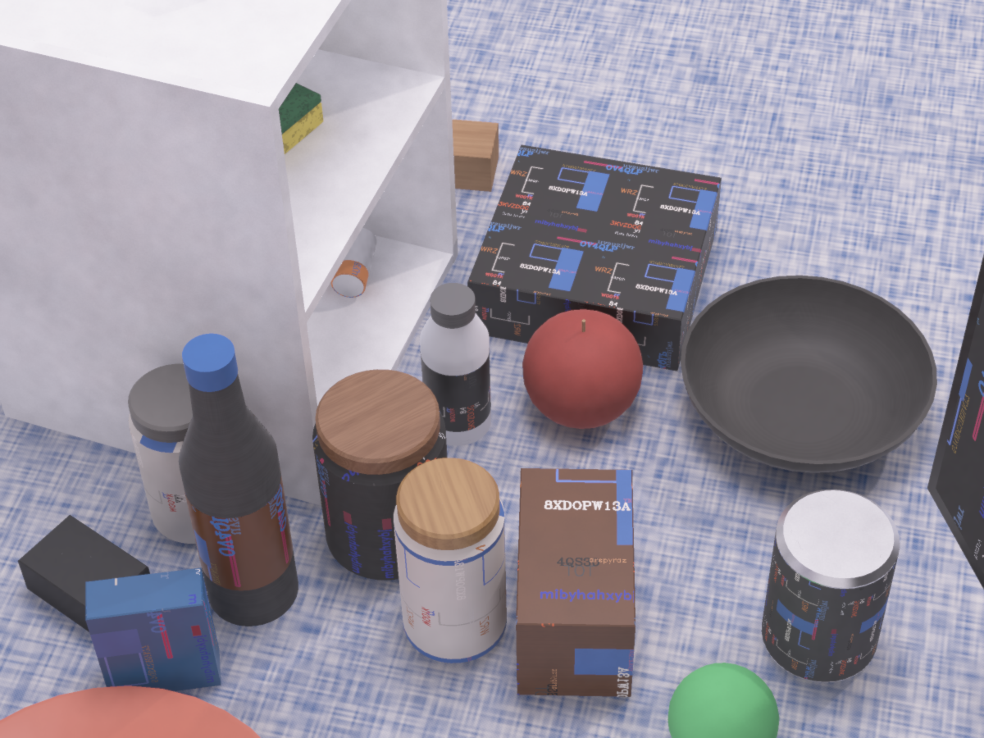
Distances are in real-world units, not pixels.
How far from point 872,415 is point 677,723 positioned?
1.045 ft

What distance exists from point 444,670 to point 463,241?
392 mm

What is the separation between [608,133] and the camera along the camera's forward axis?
1563mm

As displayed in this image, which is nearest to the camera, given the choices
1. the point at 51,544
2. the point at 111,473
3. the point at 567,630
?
the point at 567,630

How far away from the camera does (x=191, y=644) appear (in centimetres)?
117.7

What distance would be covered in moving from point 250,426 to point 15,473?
10.94 inches

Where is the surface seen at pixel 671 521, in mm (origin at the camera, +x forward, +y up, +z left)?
(1295, -103, -122)

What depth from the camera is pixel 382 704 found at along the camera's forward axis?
47.34 inches

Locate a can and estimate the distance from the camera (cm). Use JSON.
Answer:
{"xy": [829, 585], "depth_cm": 112.8}

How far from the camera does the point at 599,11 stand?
1.671 metres

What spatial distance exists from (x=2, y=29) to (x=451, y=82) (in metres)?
0.572

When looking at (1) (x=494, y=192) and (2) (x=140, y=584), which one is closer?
(2) (x=140, y=584)

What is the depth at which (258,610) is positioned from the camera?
123.3 cm

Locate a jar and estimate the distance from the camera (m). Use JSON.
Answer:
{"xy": [371, 462], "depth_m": 1.174}

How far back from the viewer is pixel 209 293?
1.184 meters

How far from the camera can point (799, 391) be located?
1.366 m

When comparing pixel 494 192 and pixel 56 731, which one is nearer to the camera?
pixel 56 731

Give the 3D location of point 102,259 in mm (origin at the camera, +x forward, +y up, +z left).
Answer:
(1197, 69, 244)

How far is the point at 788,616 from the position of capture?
1170 mm
